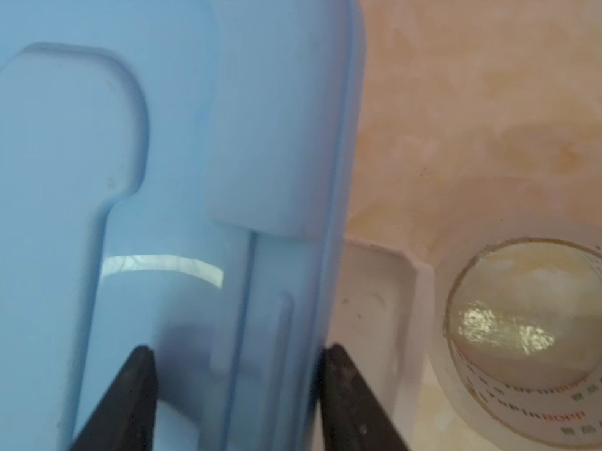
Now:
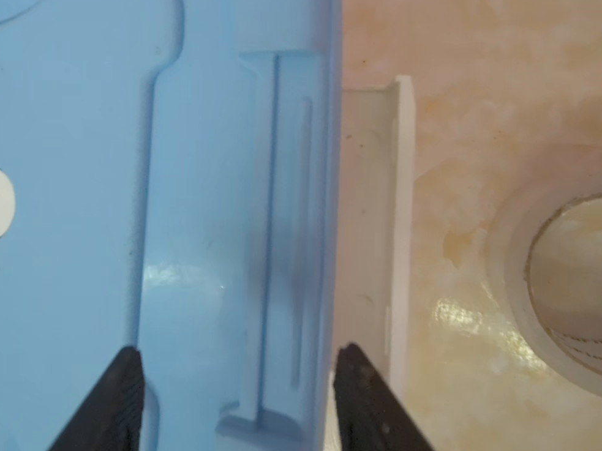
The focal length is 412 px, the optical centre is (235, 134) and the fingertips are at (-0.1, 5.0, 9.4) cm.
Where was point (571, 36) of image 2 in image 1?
[488, 63]
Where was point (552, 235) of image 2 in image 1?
[479, 278]
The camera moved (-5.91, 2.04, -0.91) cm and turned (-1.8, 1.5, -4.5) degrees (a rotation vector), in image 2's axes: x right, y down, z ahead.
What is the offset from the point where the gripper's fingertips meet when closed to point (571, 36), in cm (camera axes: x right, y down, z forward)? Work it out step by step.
In image 1: (488, 63)
Lens distortion: small
Corrected for the turn = (488, 63) rotated by (1.8, -1.5, 4.5) degrees = (480, 70)
Disparity in x = 480 - 571 = -91 px
Pixels from centre = 480 - 235 = 245 px
Depth = (focal length * move right - pixels from centre * move ahead) / disparity = (412 * (-5.91) - 245 * (-0.91)) / (-91) = (-2434.92 - (-222.95)) / (-91) = -2211.97 / (-91) = 24.3 cm
Right of the camera: about 19.8 cm
Down from the camera: about -5.5 cm
Offset = (right, down, depth) - fingertips = (19.8, -5.5, 24.3) - (-0.1, 5.0, 9.4) = (19.9, -10.5, 14.9) cm
Between the fingers? no
